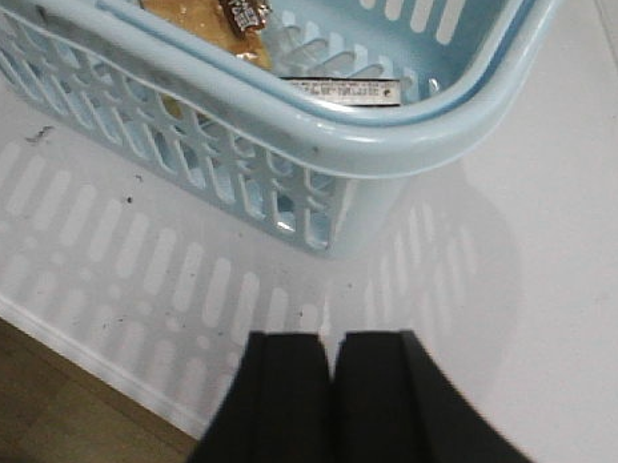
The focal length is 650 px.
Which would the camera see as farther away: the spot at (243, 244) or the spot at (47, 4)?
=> The spot at (243, 244)
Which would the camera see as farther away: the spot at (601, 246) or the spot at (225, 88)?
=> The spot at (601, 246)
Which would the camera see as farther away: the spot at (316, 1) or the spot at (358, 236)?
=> The spot at (316, 1)
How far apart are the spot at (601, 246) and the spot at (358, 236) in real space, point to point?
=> 16.2 cm
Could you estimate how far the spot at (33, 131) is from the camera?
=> 41.8 cm
